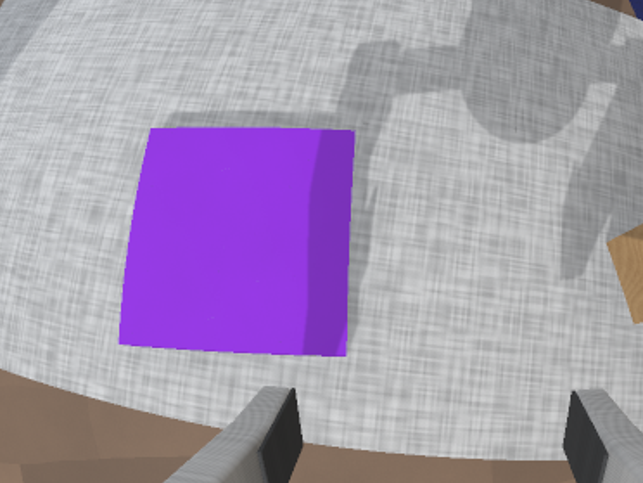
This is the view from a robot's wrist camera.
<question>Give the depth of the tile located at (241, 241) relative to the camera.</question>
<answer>It's about 162 mm away.</answer>
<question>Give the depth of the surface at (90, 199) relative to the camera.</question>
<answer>It's about 179 mm away.</answer>
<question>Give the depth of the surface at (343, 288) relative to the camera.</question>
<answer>It's about 156 mm away.</answer>
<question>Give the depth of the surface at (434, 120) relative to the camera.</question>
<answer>It's about 182 mm away.</answer>
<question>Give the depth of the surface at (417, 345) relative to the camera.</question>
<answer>It's about 158 mm away.</answer>
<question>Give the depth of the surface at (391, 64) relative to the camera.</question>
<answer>It's about 190 mm away.</answer>
